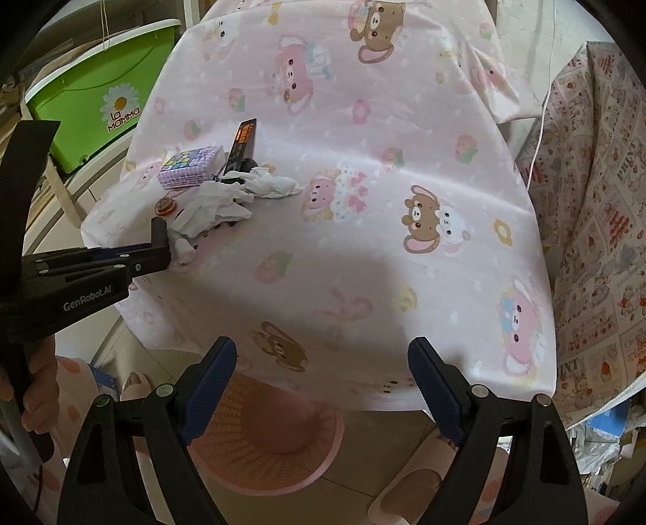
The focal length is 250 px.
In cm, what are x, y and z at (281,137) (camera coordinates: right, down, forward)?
(-4.9, -16.0, 26.1)

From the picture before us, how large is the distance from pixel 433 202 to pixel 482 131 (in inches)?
3.76

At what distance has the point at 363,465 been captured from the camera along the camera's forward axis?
1.347 ft

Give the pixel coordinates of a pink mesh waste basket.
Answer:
(262, 444)

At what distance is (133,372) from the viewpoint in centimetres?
48.3

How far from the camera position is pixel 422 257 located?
0.184m

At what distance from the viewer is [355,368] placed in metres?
0.168

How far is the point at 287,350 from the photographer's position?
192mm

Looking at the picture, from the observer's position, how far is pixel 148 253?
0.502 ft

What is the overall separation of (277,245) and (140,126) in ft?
0.991

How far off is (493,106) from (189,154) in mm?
385

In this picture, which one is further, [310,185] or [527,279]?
[310,185]

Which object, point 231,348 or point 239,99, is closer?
point 231,348

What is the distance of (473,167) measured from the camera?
21.5 cm

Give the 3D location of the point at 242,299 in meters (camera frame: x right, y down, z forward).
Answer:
(-0.056, 0.019, 0.165)

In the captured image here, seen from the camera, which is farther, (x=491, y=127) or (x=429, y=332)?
(x=491, y=127)

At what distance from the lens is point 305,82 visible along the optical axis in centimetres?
20.8
